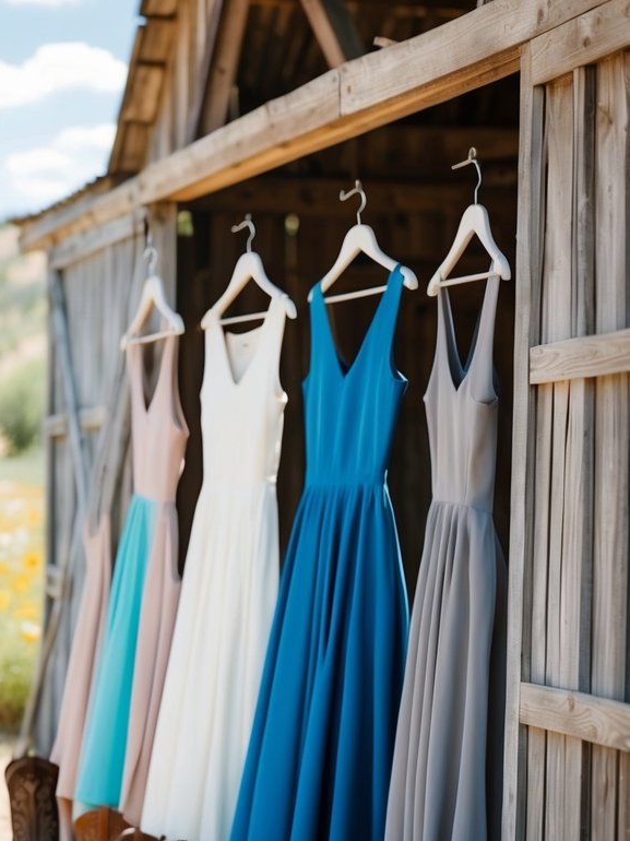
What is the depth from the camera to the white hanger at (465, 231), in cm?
361.7
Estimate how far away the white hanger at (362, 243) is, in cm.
400.6
